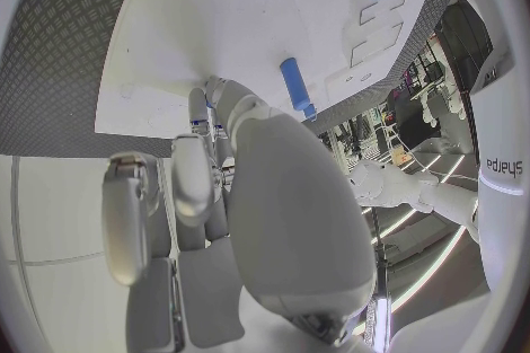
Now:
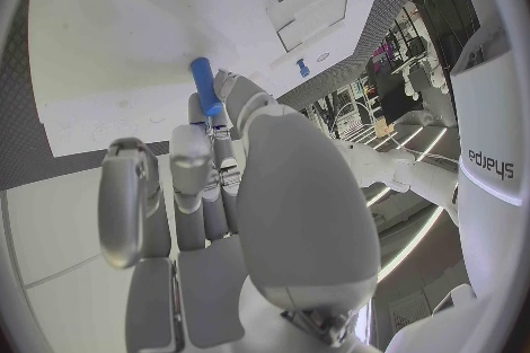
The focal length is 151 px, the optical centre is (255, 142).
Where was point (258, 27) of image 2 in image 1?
[334, 42]
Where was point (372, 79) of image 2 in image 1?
[391, 105]
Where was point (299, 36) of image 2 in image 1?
[362, 55]
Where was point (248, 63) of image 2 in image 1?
[314, 73]
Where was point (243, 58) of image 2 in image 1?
[313, 67]
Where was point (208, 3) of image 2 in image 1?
[314, 12]
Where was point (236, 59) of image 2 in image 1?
[308, 66]
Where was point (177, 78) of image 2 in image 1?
[260, 72]
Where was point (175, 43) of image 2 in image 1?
[277, 36]
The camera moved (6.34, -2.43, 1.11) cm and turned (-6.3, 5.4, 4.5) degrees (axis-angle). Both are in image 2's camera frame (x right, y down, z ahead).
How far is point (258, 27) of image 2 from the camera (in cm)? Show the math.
Same point in image 1: (334, 42)
Lens distortion: too large to triangulate
Depth by eye ≈ 12.4 cm
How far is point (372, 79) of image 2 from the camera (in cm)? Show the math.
Same point in image 1: (391, 105)
Lens distortion: too large to triangulate
Depth by eye ≈ 161.6 cm
